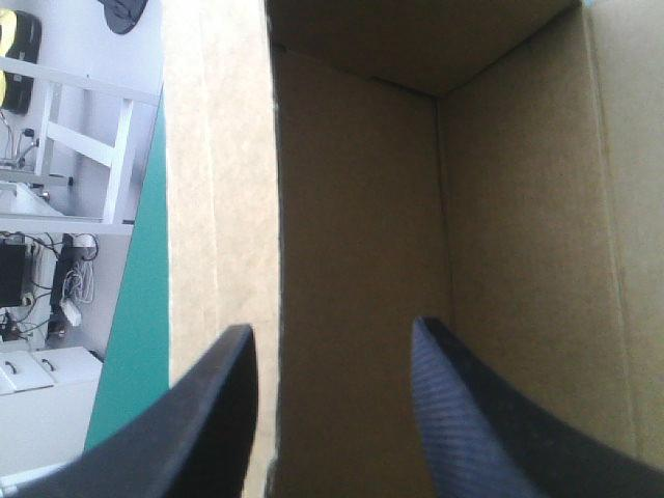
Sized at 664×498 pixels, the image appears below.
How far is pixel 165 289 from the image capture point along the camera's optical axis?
0.579 meters

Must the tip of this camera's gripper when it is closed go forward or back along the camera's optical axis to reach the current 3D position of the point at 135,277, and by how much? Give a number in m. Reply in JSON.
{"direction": "forward", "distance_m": 0.512}

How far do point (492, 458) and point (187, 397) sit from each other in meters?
0.048

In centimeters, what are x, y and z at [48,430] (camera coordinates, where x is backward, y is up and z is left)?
(-197.1, -78.6, 106.2)

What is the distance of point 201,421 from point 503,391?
0.158 feet

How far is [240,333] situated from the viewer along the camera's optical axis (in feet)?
0.358

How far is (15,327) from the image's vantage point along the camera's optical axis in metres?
2.518

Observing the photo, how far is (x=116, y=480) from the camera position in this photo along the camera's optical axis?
62 millimetres

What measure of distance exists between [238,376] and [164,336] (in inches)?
20.13

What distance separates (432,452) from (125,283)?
2.020 ft

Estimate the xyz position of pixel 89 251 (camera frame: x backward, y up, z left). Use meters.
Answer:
(-2.455, -0.134, 1.130)

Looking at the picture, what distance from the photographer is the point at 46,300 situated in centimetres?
249.4

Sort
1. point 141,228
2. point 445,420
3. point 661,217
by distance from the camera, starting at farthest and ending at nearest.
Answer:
point 141,228 > point 661,217 > point 445,420

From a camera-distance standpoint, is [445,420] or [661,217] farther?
[661,217]

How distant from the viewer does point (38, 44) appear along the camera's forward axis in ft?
10.229

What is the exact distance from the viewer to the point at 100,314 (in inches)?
92.84

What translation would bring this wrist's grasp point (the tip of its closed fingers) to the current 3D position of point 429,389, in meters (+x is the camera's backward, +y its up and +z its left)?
(0.018, -0.001, -0.018)

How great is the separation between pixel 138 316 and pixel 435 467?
0.577m

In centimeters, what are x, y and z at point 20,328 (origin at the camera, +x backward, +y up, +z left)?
(-252.7, -51.2, 149.8)

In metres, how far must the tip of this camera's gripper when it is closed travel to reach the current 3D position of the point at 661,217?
0.140

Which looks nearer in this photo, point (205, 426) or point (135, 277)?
point (205, 426)

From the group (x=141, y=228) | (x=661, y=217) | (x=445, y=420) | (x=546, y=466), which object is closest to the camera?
(x=546, y=466)

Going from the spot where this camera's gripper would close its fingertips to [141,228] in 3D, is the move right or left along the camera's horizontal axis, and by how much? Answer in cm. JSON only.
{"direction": "left", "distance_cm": 22.9}

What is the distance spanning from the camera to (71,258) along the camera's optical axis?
8.153ft

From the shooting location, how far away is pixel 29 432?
1.930m

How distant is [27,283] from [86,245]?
0.363 metres

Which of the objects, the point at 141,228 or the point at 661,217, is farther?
the point at 141,228
